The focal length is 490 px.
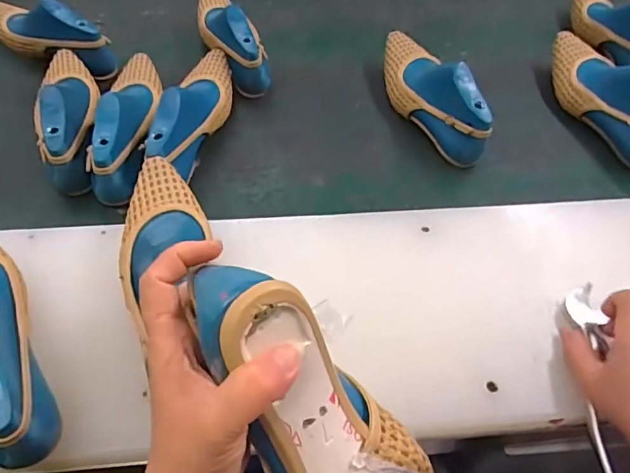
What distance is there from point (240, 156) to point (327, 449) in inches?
18.06

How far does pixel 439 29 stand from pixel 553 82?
9.23 inches

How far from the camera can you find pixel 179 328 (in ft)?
0.84

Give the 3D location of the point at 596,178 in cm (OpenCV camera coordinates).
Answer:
(36.3, -7.4, 63.8)

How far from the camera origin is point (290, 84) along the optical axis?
748mm

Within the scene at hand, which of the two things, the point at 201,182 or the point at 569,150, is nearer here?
the point at 201,182

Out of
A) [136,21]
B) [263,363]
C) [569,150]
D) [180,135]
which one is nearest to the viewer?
[263,363]

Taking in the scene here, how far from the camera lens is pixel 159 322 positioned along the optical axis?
0.25 m

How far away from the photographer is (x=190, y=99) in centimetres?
60.3

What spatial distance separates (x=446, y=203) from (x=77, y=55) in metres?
0.56

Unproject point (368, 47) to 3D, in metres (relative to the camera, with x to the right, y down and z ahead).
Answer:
(0.085, -0.302, 0.793)

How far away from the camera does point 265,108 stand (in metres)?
0.72

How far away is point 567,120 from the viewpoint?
28.11 inches

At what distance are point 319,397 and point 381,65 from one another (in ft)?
2.02

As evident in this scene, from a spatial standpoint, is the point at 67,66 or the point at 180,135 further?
the point at 67,66

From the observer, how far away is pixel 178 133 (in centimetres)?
57.5

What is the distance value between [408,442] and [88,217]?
490 mm

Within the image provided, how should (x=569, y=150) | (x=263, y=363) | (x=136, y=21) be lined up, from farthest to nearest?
(x=136, y=21)
(x=569, y=150)
(x=263, y=363)

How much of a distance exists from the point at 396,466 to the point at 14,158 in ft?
2.09

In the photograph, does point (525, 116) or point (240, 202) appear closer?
point (240, 202)

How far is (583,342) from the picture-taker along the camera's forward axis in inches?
16.87

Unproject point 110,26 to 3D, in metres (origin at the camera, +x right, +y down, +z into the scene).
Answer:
(-0.346, -0.354, 0.833)

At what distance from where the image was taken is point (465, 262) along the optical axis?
51.7 cm
